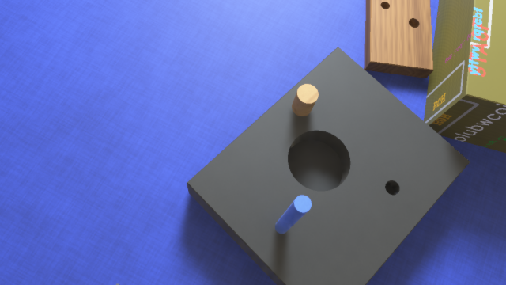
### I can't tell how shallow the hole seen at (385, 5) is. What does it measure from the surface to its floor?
5 mm

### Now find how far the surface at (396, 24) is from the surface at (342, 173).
108 mm

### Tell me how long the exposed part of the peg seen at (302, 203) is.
56 mm

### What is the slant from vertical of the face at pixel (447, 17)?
0°

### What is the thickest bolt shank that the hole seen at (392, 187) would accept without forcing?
8 mm

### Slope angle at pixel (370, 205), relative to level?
0°

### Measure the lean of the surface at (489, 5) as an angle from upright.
90°

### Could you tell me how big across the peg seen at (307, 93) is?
11 mm

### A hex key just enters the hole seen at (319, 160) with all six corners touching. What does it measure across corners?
34 mm

